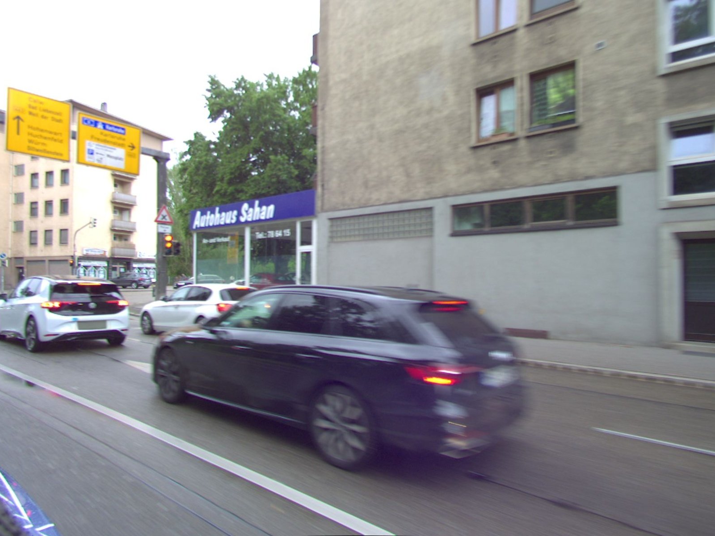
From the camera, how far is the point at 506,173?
37.6 feet

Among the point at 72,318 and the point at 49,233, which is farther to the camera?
the point at 49,233

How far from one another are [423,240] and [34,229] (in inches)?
1874

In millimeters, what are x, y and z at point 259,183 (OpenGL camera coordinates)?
(-5679, 4803, -25973)

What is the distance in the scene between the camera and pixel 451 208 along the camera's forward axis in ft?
40.8

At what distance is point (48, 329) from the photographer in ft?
28.4

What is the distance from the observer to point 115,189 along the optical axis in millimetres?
49402

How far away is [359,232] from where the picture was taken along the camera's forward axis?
48.5 ft

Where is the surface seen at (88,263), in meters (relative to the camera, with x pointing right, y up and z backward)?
(-27.00, 0.45, -45.06)

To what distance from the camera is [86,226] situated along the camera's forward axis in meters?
39.0

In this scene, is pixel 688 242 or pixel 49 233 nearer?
pixel 688 242

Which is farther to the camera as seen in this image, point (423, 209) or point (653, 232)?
point (423, 209)

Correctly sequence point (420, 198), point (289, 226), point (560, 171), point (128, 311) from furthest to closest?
1. point (289, 226)
2. point (420, 198)
3. point (560, 171)
4. point (128, 311)

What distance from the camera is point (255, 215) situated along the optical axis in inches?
700

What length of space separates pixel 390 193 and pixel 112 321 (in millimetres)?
8261

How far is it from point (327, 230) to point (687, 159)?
1014cm

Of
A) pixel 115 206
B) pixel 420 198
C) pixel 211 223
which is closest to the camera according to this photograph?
pixel 420 198

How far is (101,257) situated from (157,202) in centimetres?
981

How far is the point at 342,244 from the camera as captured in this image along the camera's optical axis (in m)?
15.1

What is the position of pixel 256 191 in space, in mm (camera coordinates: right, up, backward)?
(-5798, 4288, -25646)

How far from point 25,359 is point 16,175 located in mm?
49972

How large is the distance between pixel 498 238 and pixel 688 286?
4.16 meters

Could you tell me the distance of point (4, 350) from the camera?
938cm
